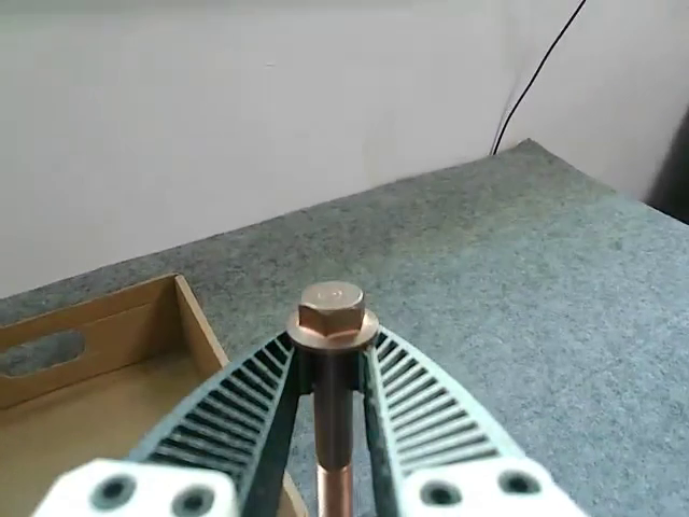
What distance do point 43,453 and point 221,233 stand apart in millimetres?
244

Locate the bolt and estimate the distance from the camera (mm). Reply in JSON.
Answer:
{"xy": [331, 315], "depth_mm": 107}

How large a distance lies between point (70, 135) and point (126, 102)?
1.76 inches

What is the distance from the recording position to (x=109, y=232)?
1.323 feet

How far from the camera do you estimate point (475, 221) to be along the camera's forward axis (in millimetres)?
525

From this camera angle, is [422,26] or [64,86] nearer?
[64,86]

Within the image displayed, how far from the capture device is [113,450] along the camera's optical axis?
28.0cm

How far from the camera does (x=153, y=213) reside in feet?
1.377

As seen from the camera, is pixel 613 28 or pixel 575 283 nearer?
pixel 575 283

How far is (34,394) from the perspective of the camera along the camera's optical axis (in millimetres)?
299

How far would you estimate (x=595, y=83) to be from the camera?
729 mm

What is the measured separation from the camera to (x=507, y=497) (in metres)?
0.071

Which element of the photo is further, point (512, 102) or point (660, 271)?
point (512, 102)

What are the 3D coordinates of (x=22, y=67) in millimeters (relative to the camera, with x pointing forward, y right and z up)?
(305, -197, 115)

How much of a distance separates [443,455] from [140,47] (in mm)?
349

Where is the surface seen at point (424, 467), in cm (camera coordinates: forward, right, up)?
(8.0, 1.4, -3.5)

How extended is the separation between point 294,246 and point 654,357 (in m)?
0.315

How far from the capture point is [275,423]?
94mm
